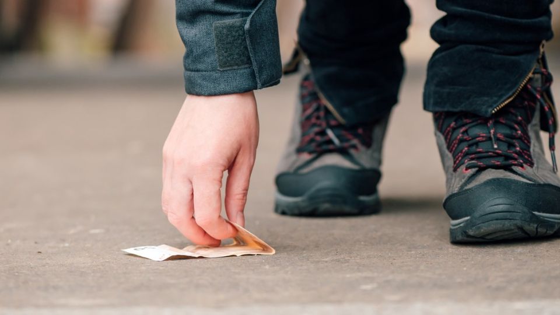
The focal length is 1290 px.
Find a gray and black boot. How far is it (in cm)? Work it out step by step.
Location: (328, 161)
Endpoints: (310, 73), (333, 215)
Size in pixels = √((333 - 310)² + (215 - 73)²) = 144 px
Physical size ≈ 14.8 cm
Depth = focal length · physical size / size in pixels = 1290 · 14.8 / 144 = 132.6 cm
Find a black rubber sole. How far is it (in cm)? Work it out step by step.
Location: (328, 203)
Endpoints: (275, 204), (380, 203)
Size in pixels = √((380 - 275)² + (204 - 203)²) = 105 px
Physical size ≈ 10.6 cm
Depth = focal length · physical size / size in pixels = 1290 · 10.6 / 105 = 130.2 cm
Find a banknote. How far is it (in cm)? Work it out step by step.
Location: (225, 250)
Endpoints: (123, 250), (269, 245)
Size in pixels = √((269 - 123)² + (250 - 245)²) = 146 px
Physical size ≈ 12.5 cm
Depth = focal length · physical size / size in pixels = 1290 · 12.5 / 146 = 110.4 cm
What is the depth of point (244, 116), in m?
1.065
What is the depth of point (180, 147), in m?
1.050
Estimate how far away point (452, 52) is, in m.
1.178
